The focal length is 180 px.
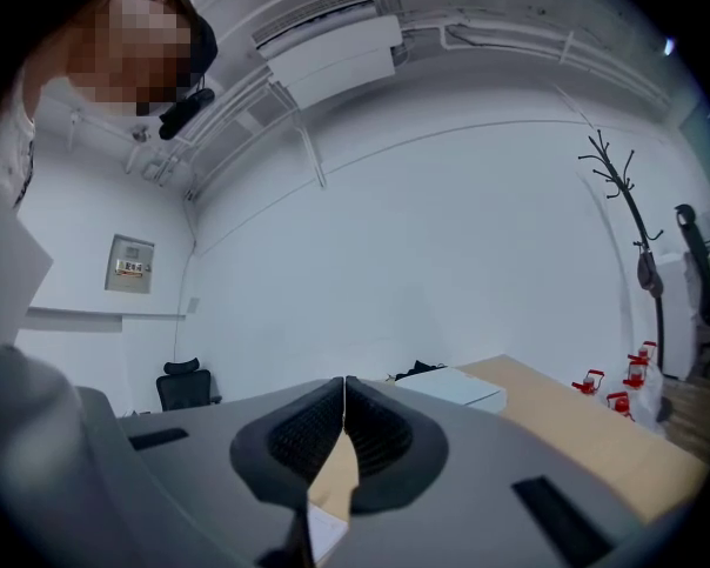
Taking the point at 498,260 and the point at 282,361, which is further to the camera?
the point at 282,361

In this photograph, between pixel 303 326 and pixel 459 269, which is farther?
pixel 303 326

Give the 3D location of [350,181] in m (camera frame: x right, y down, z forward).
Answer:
(-0.022, -0.659, 1.052)

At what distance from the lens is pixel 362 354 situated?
89.8 centimetres

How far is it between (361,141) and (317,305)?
1.174 m

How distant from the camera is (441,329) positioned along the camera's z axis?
799 mm

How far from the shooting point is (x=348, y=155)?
1089 millimetres

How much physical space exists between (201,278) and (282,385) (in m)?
1.385

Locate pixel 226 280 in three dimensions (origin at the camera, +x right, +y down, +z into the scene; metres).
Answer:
(-1.096, -0.035, 1.303)

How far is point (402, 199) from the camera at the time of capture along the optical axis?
3.069 feet

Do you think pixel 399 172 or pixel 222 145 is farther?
pixel 222 145

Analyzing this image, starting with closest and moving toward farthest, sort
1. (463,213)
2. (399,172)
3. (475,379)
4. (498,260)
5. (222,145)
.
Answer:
(475,379), (498,260), (463,213), (399,172), (222,145)

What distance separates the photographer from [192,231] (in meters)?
1.546

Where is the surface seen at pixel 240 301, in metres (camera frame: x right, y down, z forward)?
(-0.886, 0.134, 1.216)

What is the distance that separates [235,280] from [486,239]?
5.608 feet

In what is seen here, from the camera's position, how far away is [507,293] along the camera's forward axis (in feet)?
2.348

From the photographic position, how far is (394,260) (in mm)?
909

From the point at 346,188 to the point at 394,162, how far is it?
34.7cm

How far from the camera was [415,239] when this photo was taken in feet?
2.919

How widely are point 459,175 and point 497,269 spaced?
1.860ft

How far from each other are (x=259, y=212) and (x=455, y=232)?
4.598 feet

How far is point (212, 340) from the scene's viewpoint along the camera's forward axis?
4.257 ft

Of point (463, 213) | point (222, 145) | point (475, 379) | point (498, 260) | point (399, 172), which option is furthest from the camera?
point (222, 145)
